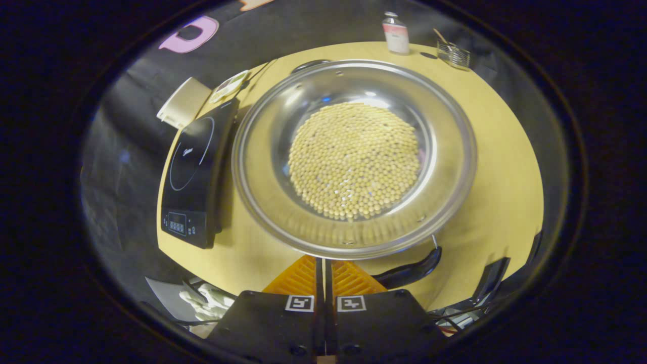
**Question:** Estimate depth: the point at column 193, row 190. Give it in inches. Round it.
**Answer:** 9 inches

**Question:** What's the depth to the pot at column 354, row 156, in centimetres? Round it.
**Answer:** 21 centimetres

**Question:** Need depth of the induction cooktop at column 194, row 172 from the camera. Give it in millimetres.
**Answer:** 240 millimetres

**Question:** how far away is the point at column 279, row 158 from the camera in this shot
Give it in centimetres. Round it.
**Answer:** 23 centimetres

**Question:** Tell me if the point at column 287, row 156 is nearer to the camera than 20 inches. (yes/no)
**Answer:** Yes

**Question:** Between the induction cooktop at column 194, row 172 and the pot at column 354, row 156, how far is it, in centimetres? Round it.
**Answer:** 29 centimetres

